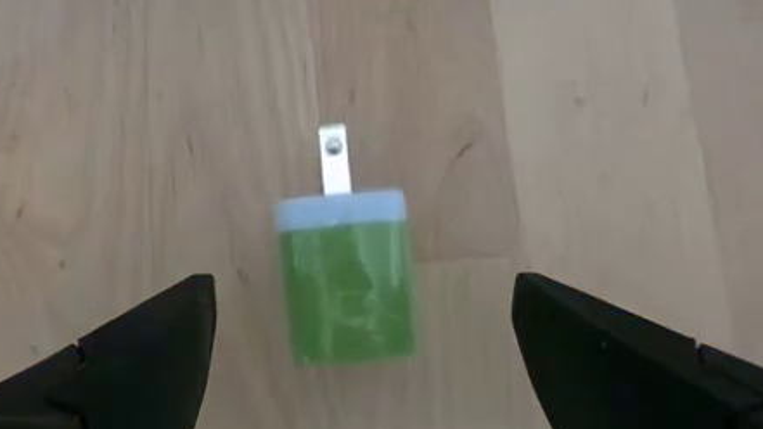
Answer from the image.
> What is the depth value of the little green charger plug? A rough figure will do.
12 cm.
